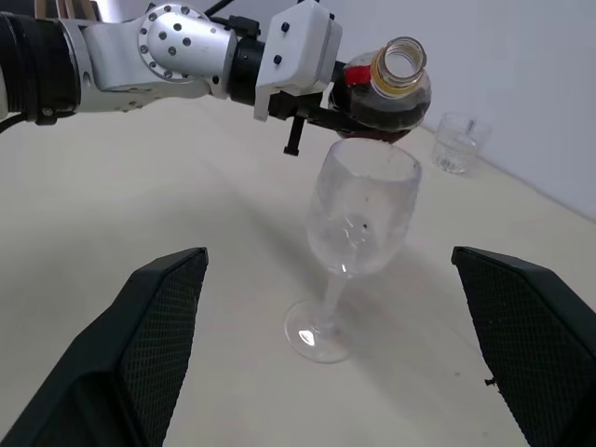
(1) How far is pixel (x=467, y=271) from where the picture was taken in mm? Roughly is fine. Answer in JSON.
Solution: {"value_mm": 97}
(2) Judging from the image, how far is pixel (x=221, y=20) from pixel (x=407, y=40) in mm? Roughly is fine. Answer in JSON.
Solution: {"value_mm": 136}
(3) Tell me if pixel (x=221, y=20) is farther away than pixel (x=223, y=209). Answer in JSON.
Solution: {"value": false}
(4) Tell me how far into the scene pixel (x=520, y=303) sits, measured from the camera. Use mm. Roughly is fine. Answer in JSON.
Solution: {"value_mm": 75}
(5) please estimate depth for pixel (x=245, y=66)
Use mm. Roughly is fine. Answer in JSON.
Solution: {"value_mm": 262}
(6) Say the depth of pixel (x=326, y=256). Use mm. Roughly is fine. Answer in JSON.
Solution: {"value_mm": 236}
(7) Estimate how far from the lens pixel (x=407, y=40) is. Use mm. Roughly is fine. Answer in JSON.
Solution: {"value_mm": 220}
